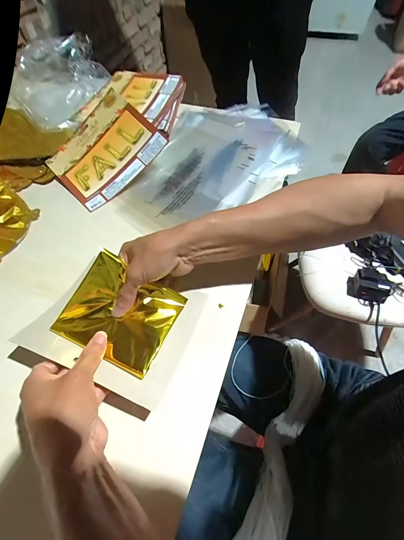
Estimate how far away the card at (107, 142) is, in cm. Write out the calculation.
Endpoints: (140, 113), (71, 193)
Physical size ≈ 19.9 cm
Size in the image = √((140 - 71)² + (193 - 113)²) = 106 px
Focal length ≈ 270 px
Depth = focal length × physical size / size in the image = 270 × 19.9 / 106 = 50.7 cm
